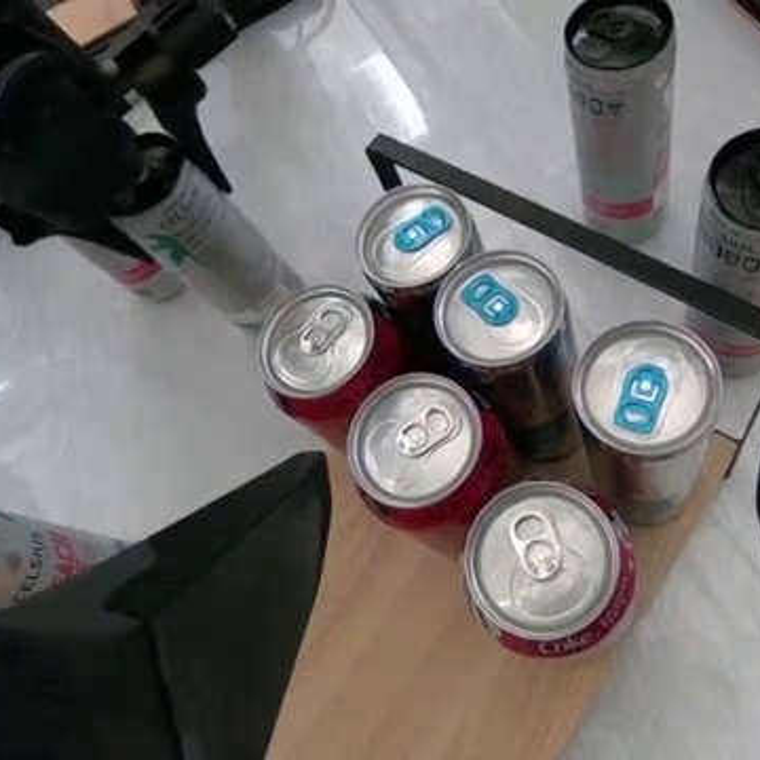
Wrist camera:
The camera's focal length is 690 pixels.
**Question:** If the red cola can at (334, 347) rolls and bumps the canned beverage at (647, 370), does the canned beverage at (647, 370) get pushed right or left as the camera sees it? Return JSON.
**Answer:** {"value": "right"}

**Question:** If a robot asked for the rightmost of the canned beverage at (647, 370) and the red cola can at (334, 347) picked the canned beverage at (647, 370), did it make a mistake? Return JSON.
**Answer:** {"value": "no"}

